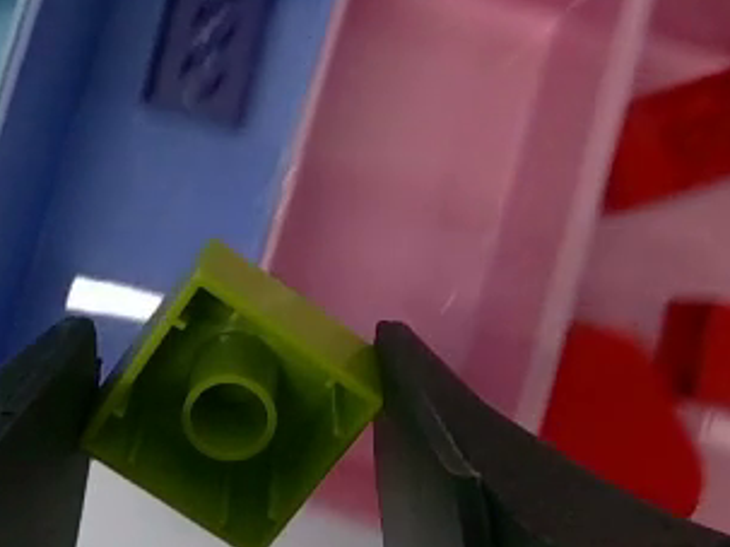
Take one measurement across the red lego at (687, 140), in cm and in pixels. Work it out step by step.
Physical span ≈ 3.0 cm
Endpoints: (669, 90), (703, 185)
Span in pixels = √((703 − 669)² + (185 − 90)²) = 101 px
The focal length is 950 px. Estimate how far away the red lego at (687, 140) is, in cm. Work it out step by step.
Distance = focal length × physical span / span in pixels = 950 × 3.0 / 101 = 28.2 cm
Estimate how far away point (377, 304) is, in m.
0.30
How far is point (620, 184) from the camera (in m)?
0.29
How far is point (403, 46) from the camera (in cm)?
30.5
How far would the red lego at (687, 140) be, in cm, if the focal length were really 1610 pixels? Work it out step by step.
Distance = focal length × physical span / span in pixels = 1610 × 3.0 / 101 = 47.8 cm
